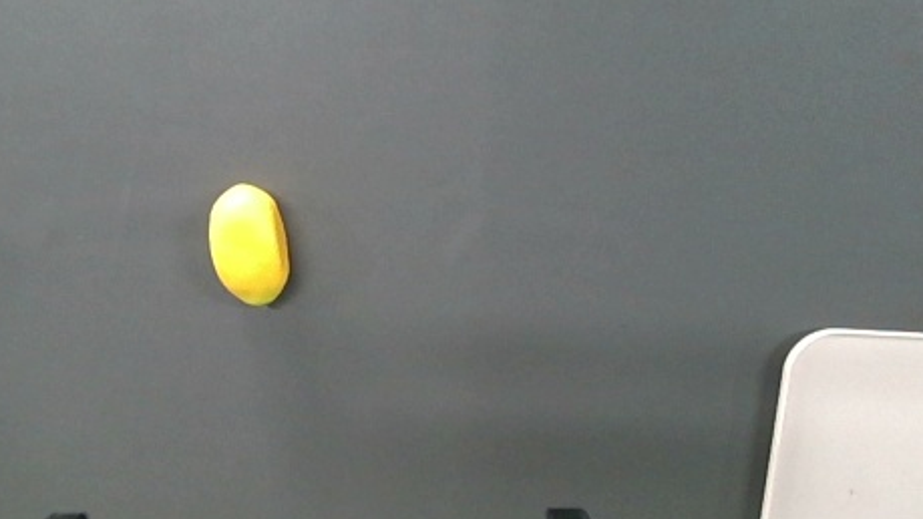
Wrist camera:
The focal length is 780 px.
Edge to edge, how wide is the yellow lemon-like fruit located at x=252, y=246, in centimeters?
Around 5.6cm

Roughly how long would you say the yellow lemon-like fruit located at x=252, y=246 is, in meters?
Around 0.085m

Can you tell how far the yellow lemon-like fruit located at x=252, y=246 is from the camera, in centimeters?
Around 53.8cm

